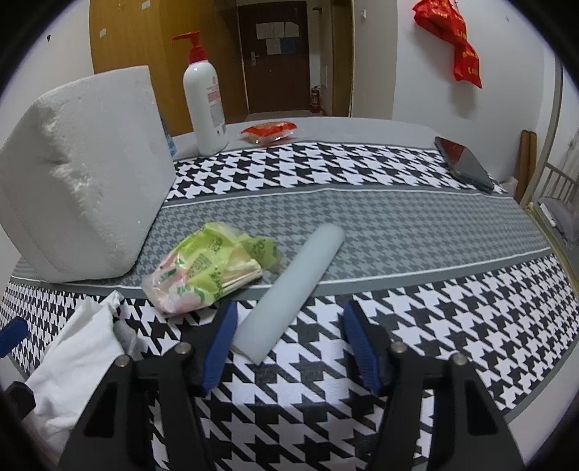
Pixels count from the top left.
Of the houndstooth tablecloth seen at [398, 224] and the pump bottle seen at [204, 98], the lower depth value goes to the houndstooth tablecloth.
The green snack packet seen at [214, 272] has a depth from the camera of 12.4 cm.
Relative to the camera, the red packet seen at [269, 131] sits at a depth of 28.9 cm.
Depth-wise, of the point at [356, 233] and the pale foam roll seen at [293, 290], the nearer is the pale foam roll seen at [293, 290].
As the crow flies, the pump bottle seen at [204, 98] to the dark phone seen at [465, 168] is 37.9 cm.
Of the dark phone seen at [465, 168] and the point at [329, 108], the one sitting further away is the point at [329, 108].
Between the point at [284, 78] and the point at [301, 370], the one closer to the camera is the point at [301, 370].
